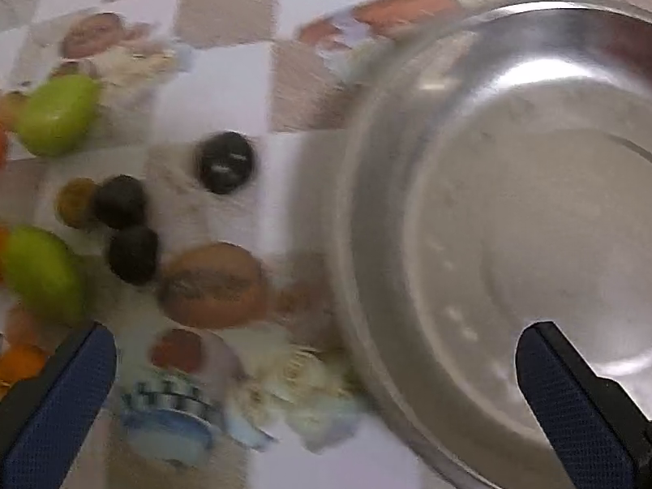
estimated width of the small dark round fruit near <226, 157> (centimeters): 3
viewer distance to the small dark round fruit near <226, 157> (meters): 0.22
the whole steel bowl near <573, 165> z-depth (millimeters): 208
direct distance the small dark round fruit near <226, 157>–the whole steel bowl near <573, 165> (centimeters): 16
